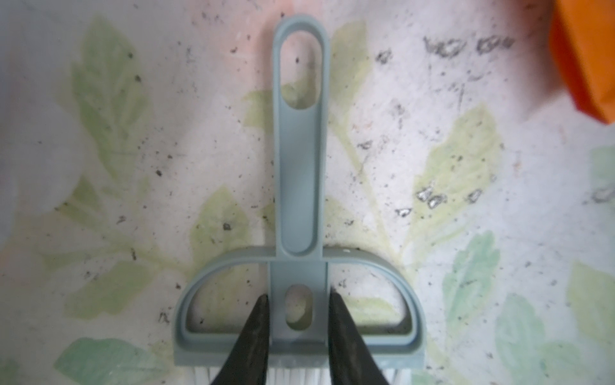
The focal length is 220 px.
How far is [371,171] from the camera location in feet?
0.282

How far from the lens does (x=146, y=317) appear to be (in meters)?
0.099

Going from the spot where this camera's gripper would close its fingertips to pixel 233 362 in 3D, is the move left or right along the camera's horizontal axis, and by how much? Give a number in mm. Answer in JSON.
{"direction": "left", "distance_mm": 20}

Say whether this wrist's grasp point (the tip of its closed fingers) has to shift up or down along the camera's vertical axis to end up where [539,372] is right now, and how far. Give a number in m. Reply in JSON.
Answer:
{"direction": "down", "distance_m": 0.032}

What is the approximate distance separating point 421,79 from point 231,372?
0.360 ft

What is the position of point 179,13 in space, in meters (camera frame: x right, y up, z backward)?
(-0.043, 0.057, -0.076)

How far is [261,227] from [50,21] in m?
0.103

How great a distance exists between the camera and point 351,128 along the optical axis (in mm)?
83

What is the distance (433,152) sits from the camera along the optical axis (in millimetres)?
84

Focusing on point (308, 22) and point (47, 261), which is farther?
point (47, 261)

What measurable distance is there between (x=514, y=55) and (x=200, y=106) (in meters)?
0.116

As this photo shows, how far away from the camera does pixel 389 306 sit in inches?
3.82

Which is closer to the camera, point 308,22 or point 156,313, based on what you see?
point 308,22

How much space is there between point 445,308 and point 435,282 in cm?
1.3

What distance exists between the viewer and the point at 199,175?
0.285 feet

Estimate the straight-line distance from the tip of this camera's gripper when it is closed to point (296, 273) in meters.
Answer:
0.018

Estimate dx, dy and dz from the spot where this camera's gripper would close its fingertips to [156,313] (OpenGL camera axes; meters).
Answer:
(-0.065, -0.004, -0.005)

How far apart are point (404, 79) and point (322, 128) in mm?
35

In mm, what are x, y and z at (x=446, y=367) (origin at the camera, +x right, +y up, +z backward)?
(70, -81, -103)

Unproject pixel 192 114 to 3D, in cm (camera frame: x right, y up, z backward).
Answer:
(-4.1, 2.5, -8.3)

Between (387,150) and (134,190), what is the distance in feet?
0.337

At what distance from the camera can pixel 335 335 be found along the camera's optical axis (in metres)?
0.083

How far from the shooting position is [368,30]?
0.251ft

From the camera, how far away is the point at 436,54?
78 mm
